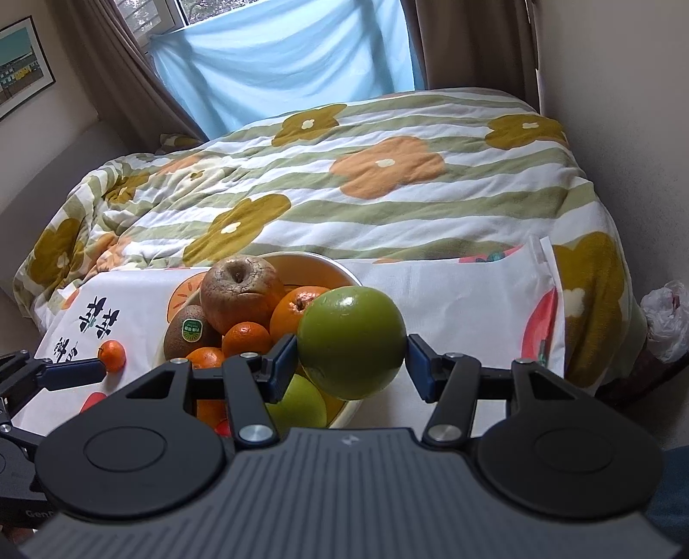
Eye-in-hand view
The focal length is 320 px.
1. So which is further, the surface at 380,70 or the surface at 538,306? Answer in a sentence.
Out of the surface at 380,70 and the surface at 538,306, the one further from the camera is the surface at 380,70.
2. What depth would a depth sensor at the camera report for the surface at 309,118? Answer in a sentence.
The camera is separated from the surface at 309,118 by 108.7 centimetres.
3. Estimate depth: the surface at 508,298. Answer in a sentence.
Along the camera's viewing axis, the surface at 508,298 is 22.7 centimetres out.
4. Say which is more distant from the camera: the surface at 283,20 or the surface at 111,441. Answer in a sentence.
Of the two, the surface at 283,20 and the surface at 111,441, the farther is the surface at 283,20.
